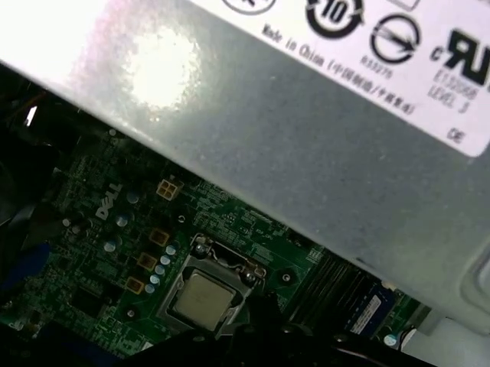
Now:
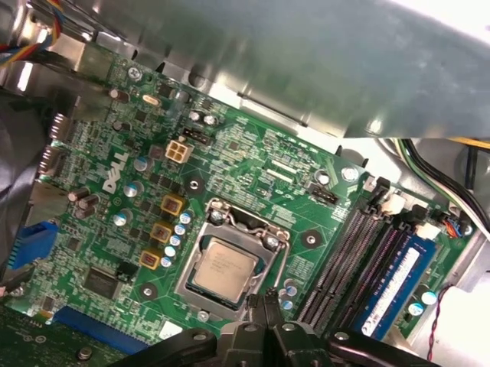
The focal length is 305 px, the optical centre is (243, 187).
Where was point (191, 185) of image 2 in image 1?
[179, 219]
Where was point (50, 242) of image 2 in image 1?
[42, 261]
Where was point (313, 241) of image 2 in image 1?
[288, 279]
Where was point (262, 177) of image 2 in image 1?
[245, 216]
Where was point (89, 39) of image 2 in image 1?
hidden
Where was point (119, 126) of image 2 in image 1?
[115, 162]
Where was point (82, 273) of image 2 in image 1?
[70, 291]
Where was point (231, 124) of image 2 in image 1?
hidden
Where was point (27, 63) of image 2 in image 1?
[34, 105]
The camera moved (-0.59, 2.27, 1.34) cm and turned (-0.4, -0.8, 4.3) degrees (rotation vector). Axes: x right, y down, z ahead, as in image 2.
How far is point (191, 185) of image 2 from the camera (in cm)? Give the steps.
In image 1: (179, 219)
Lens distortion: small
Without the rotation = (179, 219) rotated by (0.4, 0.8, -4.3) degrees = (186, 221)
Disparity in y = 221 - 185 = 36 px
Pixels from centre = 221 - 187 = 34 px
Depth = (focal length · move down - pixels from centre · move ahead) / disparity = (305 · 2.27 - 34 · 1.34) / 36 = (692.35 - 45.56) / 36 = 646.79 / 36 = 18.0 cm
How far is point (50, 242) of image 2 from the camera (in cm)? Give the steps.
In image 1: (42, 261)
Lens distortion: small
Without the rotation = (42, 261) rotated by (0.4, 0.8, -4.3) degrees = (54, 273)
Disparity in y = 273 - 242 = 31 px
Pixels from centre = 273 - 187 = 86 px
Depth = (focal length · move down - pixels from centre · move ahead) / disparity = (305 · 2.27 - 86 · 1.34) / 31 = (692.35 - 115.24) / 31 = 577.11 / 31 = 18.6 cm
